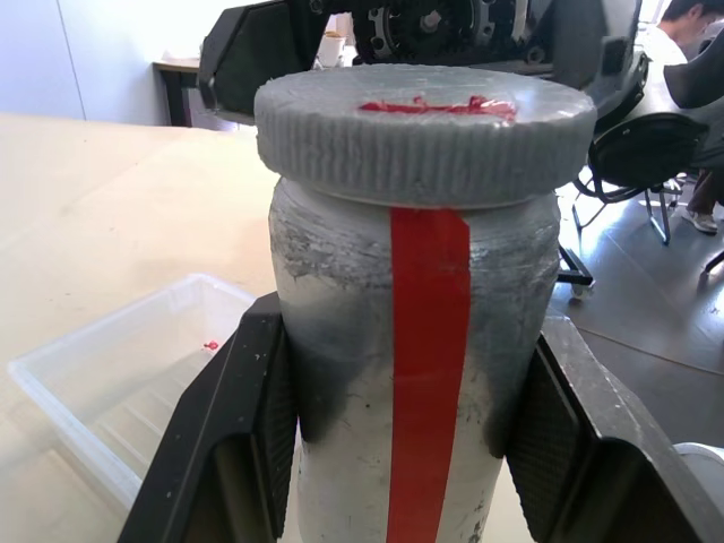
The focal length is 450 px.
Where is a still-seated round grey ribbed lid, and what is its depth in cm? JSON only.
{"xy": [473, 174], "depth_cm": 5.3}
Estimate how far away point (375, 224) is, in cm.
5.7
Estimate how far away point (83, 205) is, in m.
0.407
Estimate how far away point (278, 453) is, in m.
0.071
